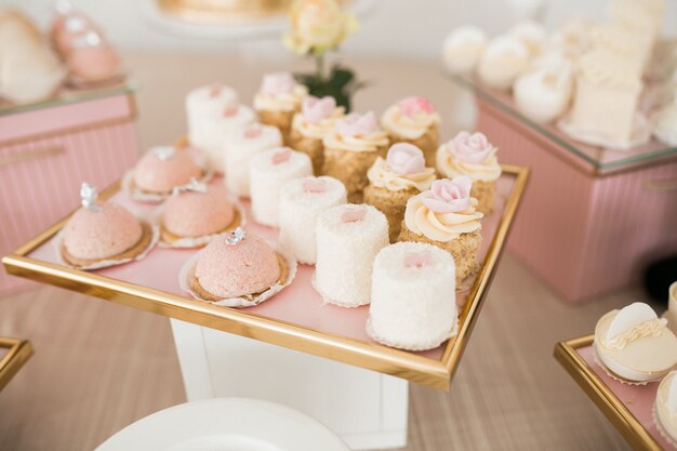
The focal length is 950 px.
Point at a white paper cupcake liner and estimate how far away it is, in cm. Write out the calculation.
Location: (239, 300)
Opposite edges: (178, 284), (295, 276)
Size in pixels = √((295 − 178)² + (284 − 276)²) = 117 px
Actual size ≈ 7.8 cm
Depth = focal length × actual size ÷ size in pixels = 950 × 7.8 ÷ 117 = 63.3 cm
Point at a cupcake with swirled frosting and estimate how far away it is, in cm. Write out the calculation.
Location: (447, 222)
Opposite edges: (429, 189), (474, 273)
Size in pixels = √((474 − 429)² + (273 − 189)²) = 95 px
Actual size ≈ 5.9 cm
Depth = focal length × actual size ÷ size in pixels = 950 × 5.9 ÷ 95 = 59.0 cm
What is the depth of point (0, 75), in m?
0.811
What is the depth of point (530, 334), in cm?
81.1
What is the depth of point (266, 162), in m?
0.689
